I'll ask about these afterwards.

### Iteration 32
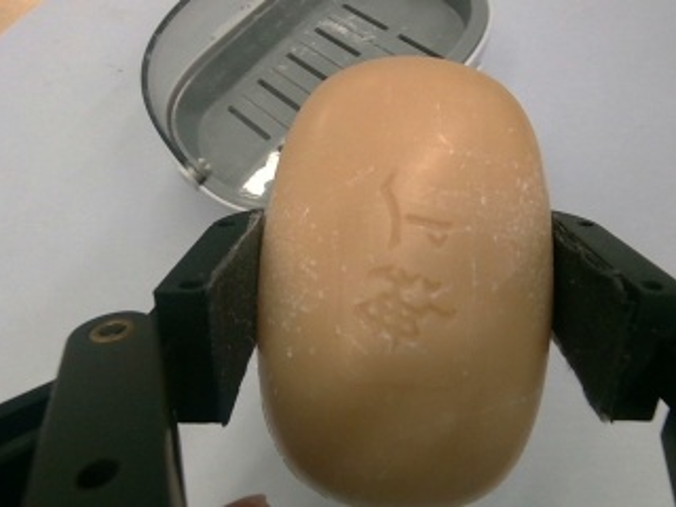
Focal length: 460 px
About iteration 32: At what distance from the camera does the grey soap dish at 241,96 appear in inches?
The range from the camera to the grey soap dish at 241,96 is 7.1 in.
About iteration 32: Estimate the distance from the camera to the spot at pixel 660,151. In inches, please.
As far as I can tell, the spot at pixel 660,151 is 7.9 in from the camera.

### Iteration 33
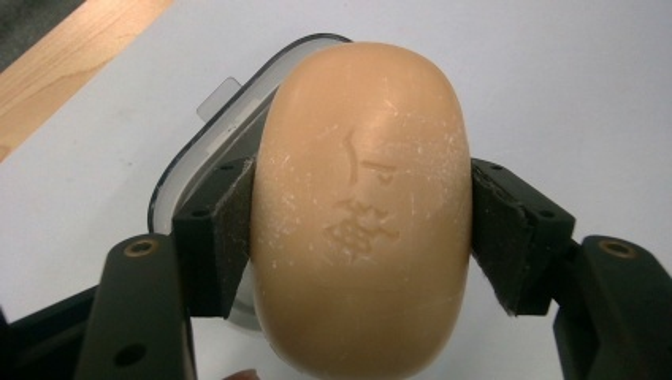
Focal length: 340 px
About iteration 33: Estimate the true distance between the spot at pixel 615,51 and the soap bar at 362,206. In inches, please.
In the real scene, the spot at pixel 615,51 and the soap bar at 362,206 are separated by 9.2 in, point to point.
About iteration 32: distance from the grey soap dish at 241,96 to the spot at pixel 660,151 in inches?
distance from the grey soap dish at 241,96 to the spot at pixel 660,151 is roughly 7.4 in
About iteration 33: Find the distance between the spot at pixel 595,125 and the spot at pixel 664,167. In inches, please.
The spot at pixel 595,125 and the spot at pixel 664,167 are 1.8 in apart.
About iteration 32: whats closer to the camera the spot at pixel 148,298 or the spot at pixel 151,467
Comparing how far the spot at pixel 148,298 and the spot at pixel 151,467 are from the camera, the nearer is the spot at pixel 151,467.
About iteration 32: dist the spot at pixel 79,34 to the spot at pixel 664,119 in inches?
The actual distance between the spot at pixel 79,34 and the spot at pixel 664,119 is close to 11.1 in.
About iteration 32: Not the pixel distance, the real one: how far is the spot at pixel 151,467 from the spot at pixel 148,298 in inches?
The segment joining the spot at pixel 151,467 and the spot at pixel 148,298 has a length of 6.2 in.
